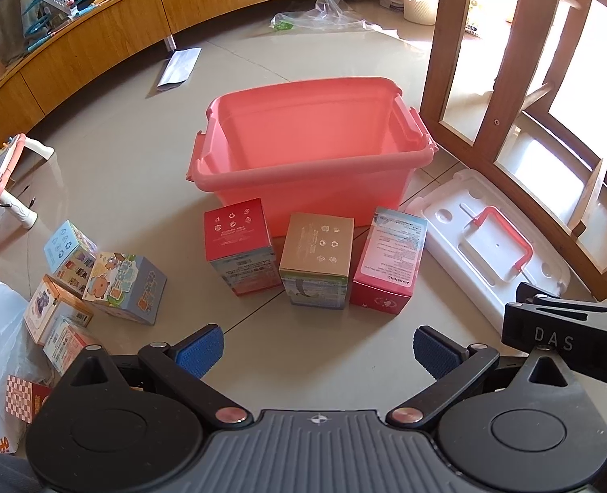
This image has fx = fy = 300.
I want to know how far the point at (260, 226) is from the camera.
12.7 in.
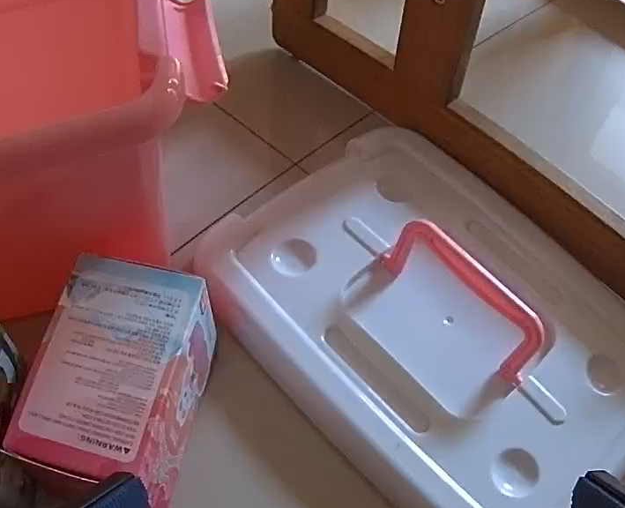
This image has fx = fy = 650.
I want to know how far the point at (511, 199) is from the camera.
16.8 in.
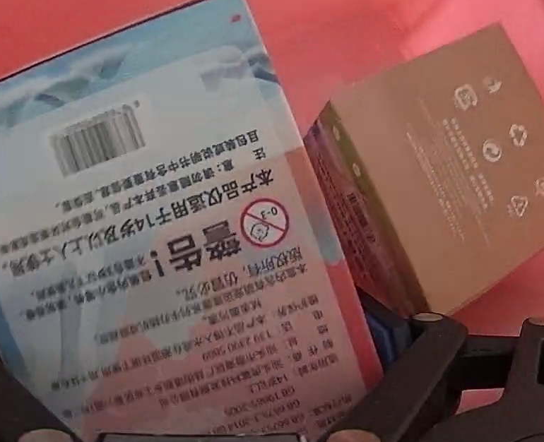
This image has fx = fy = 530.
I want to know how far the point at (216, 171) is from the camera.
3.9 in.
